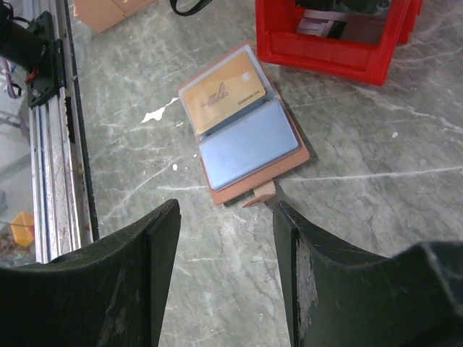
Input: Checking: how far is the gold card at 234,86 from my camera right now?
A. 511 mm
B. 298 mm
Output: B.
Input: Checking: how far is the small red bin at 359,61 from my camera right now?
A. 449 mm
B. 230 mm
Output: B.
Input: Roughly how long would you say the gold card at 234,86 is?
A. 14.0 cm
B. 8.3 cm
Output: B.
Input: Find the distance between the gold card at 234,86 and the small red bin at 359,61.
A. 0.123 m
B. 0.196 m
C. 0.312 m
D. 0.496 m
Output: A.
